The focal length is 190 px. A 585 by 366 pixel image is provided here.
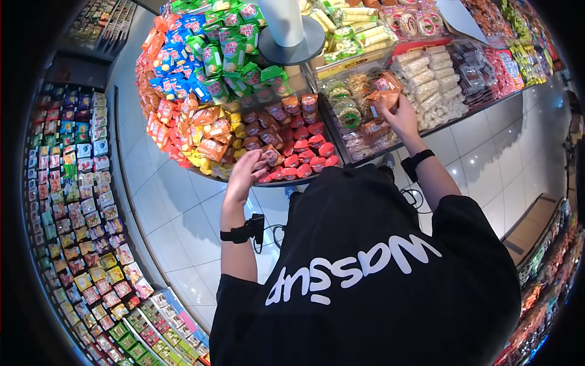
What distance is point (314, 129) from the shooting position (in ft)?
2.168

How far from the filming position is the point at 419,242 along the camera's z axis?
0.221 meters

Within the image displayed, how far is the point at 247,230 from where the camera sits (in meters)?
0.406

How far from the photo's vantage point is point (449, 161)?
1.437 meters

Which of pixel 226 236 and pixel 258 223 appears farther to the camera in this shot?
pixel 258 223

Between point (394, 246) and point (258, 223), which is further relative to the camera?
point (258, 223)

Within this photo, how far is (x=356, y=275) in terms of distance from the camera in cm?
21.4

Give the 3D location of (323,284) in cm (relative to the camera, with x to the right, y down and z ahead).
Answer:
(2.4, 13.0, 21.2)

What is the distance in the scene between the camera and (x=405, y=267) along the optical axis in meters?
0.189

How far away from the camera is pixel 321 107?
0.788 metres

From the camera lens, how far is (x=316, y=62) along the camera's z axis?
1.461 feet

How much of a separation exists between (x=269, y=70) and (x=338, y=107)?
27.8cm

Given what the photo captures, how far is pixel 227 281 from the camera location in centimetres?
36.5

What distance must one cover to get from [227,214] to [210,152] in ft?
0.872

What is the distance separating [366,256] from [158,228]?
7.925 feet

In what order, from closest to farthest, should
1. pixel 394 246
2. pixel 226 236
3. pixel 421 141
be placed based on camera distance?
pixel 394 246 < pixel 226 236 < pixel 421 141

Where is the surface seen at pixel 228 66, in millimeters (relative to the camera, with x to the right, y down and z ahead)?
(-185, -279, 367)

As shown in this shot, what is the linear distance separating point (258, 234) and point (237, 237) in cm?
5.6

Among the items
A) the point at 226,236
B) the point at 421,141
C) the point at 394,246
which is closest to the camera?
the point at 394,246

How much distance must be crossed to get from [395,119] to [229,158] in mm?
542

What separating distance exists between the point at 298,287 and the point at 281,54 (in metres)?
0.490

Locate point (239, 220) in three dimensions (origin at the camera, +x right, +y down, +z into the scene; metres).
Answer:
(-0.143, 0.083, 0.388)
